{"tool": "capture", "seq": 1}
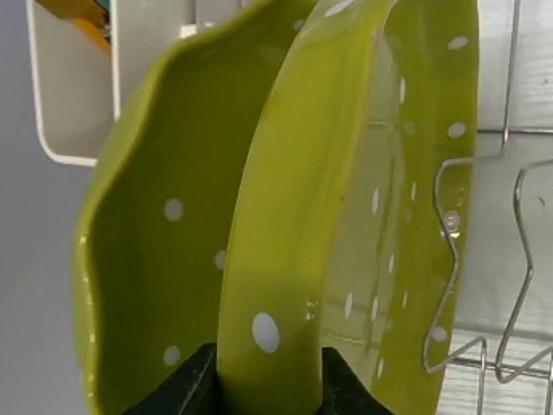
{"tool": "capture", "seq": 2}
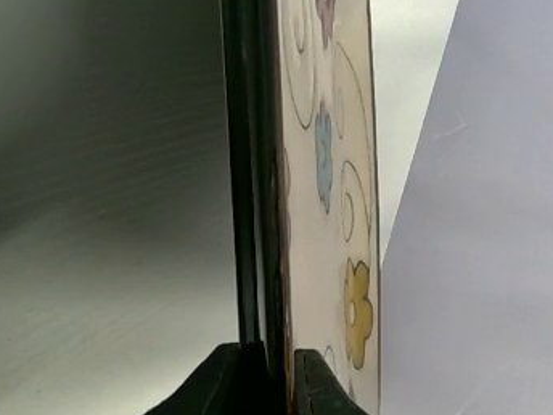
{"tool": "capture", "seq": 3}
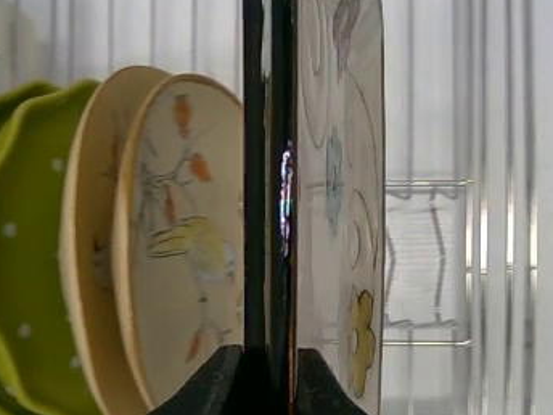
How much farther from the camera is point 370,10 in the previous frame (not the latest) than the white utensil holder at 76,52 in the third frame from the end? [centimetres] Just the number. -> 4.6
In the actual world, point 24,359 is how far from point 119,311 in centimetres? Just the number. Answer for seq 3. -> 7.6
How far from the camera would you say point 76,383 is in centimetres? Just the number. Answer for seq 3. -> 32.4
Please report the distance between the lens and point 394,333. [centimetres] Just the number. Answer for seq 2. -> 61.0
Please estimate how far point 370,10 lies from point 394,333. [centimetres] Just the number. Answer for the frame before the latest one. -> 39.1
